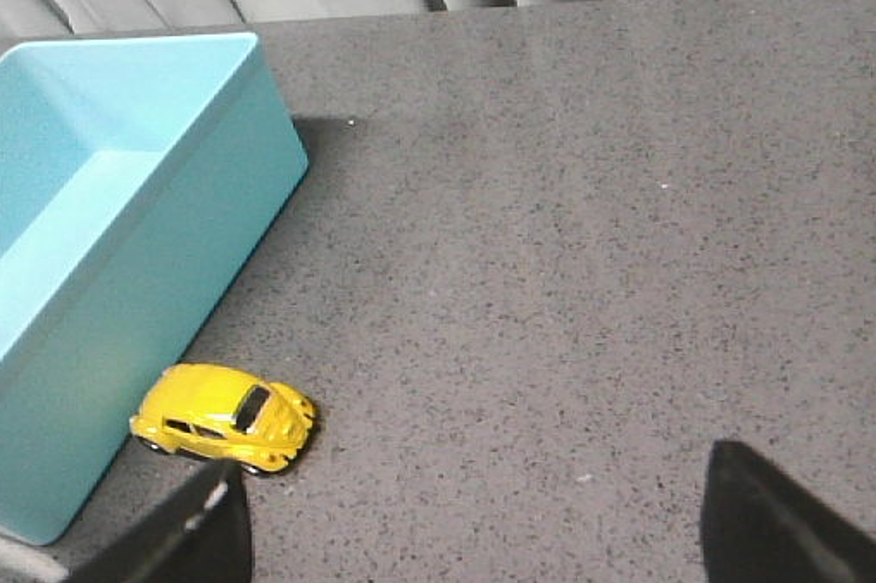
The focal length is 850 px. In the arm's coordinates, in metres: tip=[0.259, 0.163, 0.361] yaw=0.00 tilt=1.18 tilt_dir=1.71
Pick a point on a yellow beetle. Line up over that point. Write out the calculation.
Yellow beetle: pixel (206, 411)
Where the gripper would land: below the picture
Gap right in the picture ≈ -0.211 m
Gap up in the picture ≈ 0.202 m
Picture right, in the arm's axes = (cos(yaw), sin(yaw)) = (cos(0.00), sin(0.00)) = (1.000, 0.000)
Picture up, in the arm's axes = (-sin(yaw), cos(yaw)) = (0.000, 1.000)
Move = gap right × picture right + gap up × picture up = -0.211 × (1.000, 0.000) + 0.202 × (0.000, 1.000) = (-0.211, 0.202) m
Target = tip + move = (0.259, 0.163) + (-0.211, 0.202) = (0.048, 0.365) m
Length of the move = √((-0.211)² + 0.202²) = 0.292 m
Lined up already (within 0.02 m)? 0.292 ≥ 0.02, so no
